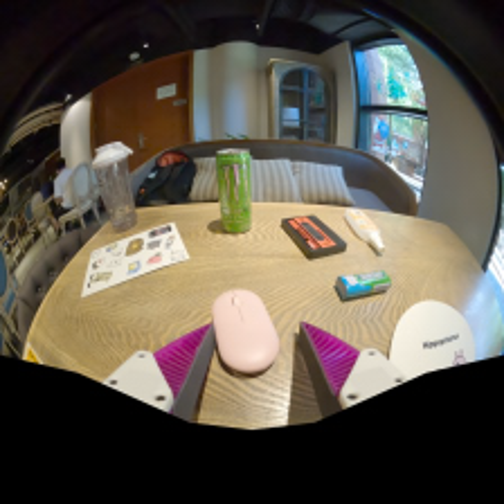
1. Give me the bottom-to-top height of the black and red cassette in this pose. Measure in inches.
0.6 in
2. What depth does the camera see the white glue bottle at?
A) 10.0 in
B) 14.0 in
B
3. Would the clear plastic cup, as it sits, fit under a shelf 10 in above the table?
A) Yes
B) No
A
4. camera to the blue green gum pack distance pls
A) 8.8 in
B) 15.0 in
A
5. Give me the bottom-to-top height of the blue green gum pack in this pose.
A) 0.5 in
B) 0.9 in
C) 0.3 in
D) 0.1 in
B
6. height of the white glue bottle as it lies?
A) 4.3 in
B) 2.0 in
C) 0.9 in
C
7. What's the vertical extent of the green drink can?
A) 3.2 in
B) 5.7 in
B
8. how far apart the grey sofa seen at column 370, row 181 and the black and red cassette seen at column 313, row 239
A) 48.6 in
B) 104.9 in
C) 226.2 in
A
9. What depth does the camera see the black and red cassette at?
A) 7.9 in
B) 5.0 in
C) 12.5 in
C
